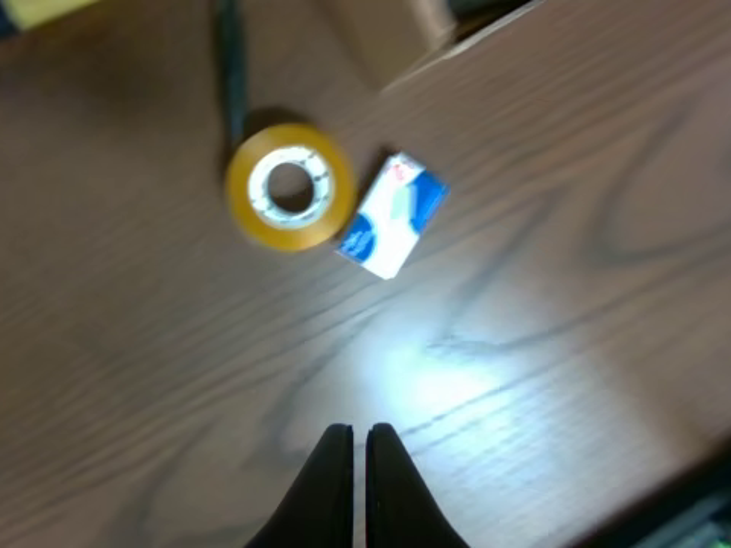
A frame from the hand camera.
Along the viewing direction, how far away is point (334, 25), in cm? Tell me briefly.
Estimated at 22.4 centimetres.
Which one is closer up, point (192, 171) or point (614, 254)? Answer in a sentence.
It looks like point (192, 171) is nearer.
Please report the distance between the lens and point (405, 235). Answer in cm. Tell me briefly.
23.2 centimetres, roughly.
point (648, 268) further than 50 centimetres from cam
No
What distance is there between point (405, 235) and point (614, 254), in cm? Tell me briefly.
approx 12.1 centimetres
